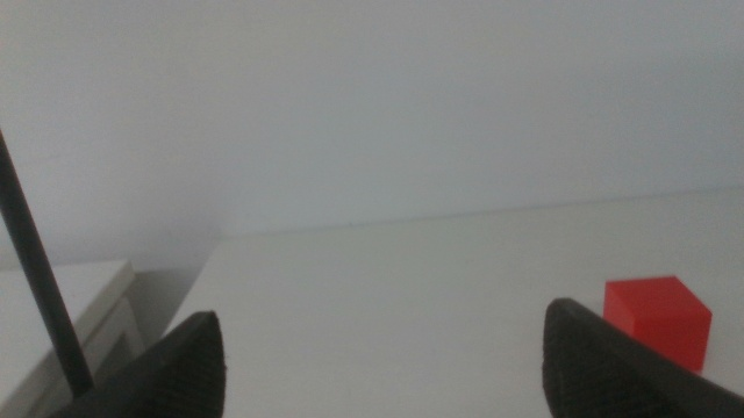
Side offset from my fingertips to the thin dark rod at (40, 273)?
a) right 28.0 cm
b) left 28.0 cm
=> b)
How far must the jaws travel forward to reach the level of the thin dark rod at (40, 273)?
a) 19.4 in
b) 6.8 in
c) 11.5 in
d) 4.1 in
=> c)
